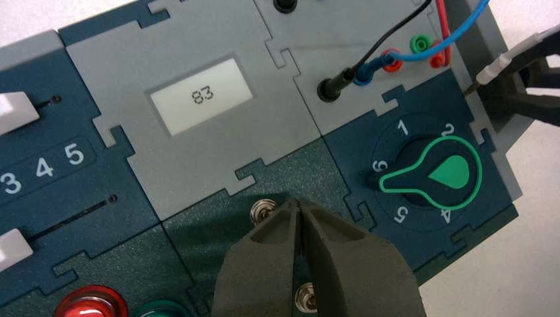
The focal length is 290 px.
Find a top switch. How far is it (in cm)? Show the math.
Pixel: (263, 210)
Edge pixels: (251, 218), (273, 199)
Apparent span = sqrt((273 - 251)**2 + (218 - 199)**2) = 29 px
True span ~ 1.6 cm
Distance = focal length * true span / apparent span = 290 * 1.6 / 29 = 16.0 cm
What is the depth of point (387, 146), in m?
0.173
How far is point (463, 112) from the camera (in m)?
0.184
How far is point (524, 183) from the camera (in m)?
0.296
